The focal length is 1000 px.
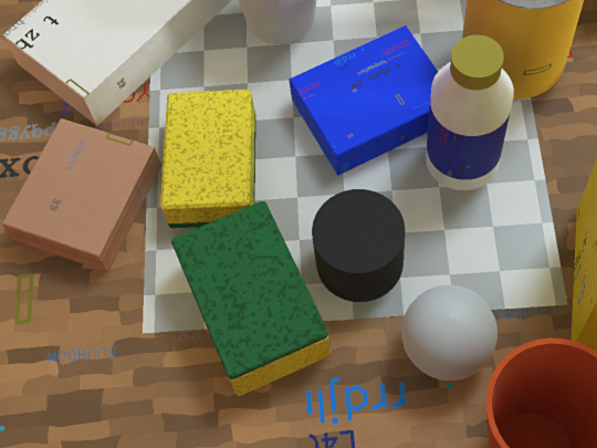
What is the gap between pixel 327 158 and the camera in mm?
687

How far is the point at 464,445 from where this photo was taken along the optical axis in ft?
1.96

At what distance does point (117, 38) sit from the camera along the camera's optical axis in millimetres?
702

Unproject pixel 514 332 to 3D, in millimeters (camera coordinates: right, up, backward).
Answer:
(135, -68, -626)

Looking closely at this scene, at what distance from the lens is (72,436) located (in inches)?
24.31

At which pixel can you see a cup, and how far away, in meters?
(556, 414), 0.587 meters

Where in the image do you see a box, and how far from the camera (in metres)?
(367, 99), 0.675 metres

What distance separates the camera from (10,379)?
0.64 m

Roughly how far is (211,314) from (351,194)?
11.4cm

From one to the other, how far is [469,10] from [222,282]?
0.788 feet

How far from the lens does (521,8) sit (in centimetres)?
60.5

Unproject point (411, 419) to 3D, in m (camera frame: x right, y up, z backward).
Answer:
(0.069, -0.118, -0.606)

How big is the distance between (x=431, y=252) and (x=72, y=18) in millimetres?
305

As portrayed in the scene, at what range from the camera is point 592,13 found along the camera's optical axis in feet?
2.38

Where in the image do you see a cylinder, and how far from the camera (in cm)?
(358,245), 60.7 cm

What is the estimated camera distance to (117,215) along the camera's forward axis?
651mm
